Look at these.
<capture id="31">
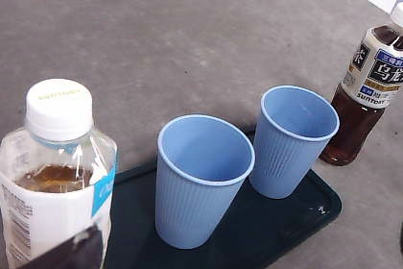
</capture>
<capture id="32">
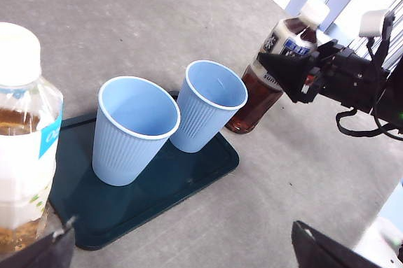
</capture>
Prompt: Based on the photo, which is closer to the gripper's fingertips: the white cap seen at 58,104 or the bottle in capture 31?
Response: the white cap

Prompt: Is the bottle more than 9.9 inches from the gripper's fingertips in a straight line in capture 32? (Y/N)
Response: N

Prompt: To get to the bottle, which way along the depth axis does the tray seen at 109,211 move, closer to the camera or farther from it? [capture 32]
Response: closer

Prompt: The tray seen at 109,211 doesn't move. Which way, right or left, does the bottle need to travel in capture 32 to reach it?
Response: right

